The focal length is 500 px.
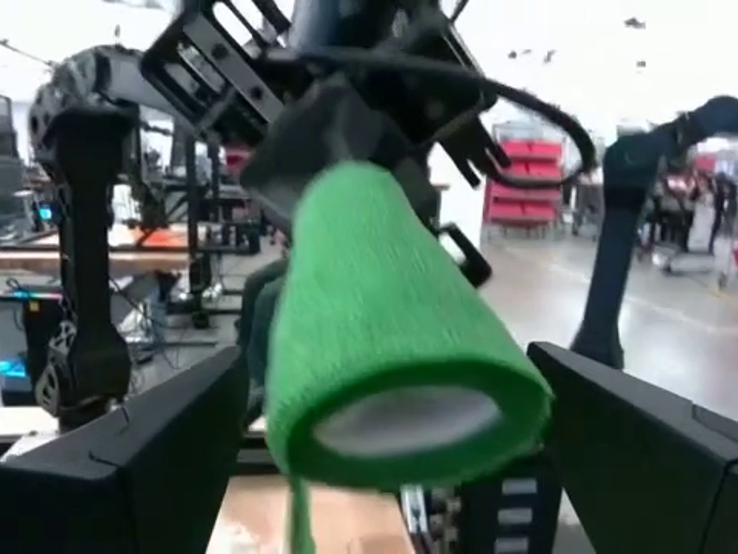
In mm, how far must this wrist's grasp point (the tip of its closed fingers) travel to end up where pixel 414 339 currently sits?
38

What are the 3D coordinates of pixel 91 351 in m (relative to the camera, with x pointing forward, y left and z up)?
(0.533, 0.309, -0.083)

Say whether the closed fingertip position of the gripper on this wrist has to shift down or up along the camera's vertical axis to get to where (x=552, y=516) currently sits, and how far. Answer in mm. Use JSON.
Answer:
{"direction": "down", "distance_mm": 295}

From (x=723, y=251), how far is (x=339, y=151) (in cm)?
583.7

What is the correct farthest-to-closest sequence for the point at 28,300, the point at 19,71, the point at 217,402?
the point at 19,71
the point at 28,300
the point at 217,402

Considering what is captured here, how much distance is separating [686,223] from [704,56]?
1.54 meters

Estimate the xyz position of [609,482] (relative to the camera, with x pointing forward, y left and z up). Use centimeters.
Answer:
(8.2, -3.9, -3.3)

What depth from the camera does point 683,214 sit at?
5.11 m

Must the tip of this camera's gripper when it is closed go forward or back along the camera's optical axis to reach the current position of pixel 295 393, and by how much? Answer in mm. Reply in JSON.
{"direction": "back", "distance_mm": 39}

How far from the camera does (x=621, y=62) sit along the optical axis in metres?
4.76

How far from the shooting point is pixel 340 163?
0.20m

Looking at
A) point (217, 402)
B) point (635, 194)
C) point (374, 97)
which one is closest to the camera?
point (217, 402)

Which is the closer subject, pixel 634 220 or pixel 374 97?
pixel 374 97

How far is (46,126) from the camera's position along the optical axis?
44.7 centimetres

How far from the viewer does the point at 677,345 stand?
3.54 metres

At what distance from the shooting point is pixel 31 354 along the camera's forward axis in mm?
2079

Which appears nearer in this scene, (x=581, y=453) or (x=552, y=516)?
(x=581, y=453)

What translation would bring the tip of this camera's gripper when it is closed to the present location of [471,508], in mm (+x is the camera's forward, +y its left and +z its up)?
(539, -128, -281)

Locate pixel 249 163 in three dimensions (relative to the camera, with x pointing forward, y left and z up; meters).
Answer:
(0.194, 0.047, 0.045)

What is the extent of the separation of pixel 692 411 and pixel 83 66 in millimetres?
513

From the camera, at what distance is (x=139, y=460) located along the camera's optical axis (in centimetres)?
5.9

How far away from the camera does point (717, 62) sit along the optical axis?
14.743ft

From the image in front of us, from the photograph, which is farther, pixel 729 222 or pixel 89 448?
pixel 729 222

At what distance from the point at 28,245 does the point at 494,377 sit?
2387mm

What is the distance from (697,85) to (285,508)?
213.68 inches

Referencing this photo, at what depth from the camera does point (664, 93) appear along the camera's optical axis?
15.431 ft

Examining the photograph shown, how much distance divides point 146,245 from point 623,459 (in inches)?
83.53
